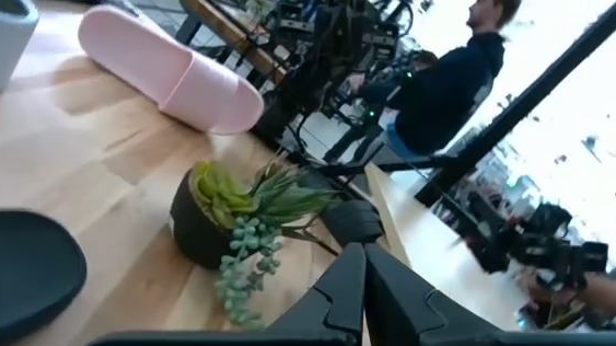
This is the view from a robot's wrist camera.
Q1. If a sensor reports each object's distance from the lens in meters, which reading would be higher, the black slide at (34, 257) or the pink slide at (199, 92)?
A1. The pink slide.

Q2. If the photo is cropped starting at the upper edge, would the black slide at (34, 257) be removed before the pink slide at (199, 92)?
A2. No.

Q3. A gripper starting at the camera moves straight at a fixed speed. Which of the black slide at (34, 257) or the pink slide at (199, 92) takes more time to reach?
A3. The pink slide.

